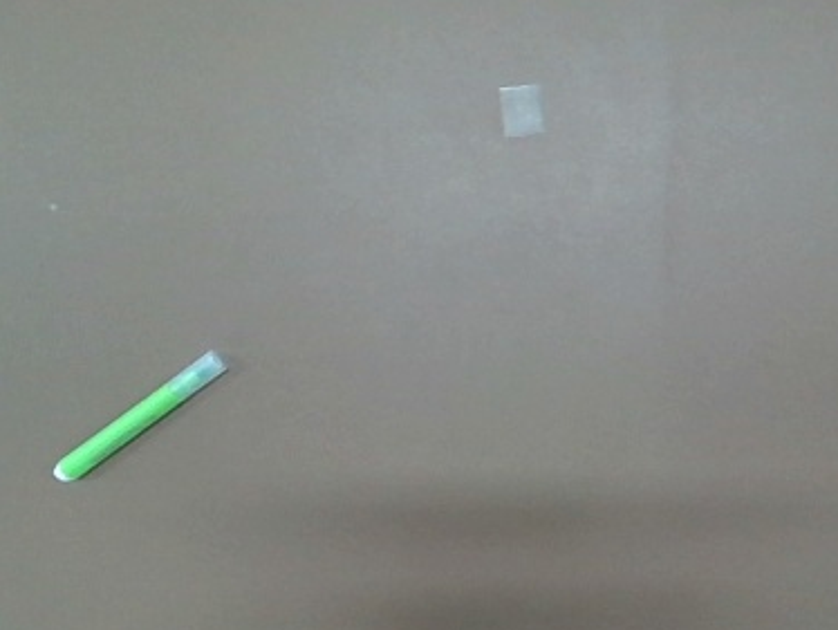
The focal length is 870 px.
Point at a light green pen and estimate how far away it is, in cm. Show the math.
Position in the image: (209, 366)
Edge pixels: (56, 478), (220, 360)
Span in the image = √((220 − 56)² + (478 − 360)²) = 202 px
Physical span ≈ 13.5 cm
Depth = focal length × physical span ÷ span in the image = 870 × 13.5 ÷ 202 = 58.1 cm
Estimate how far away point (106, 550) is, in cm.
57.8
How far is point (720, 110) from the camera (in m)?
0.532
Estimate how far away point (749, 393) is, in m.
0.558
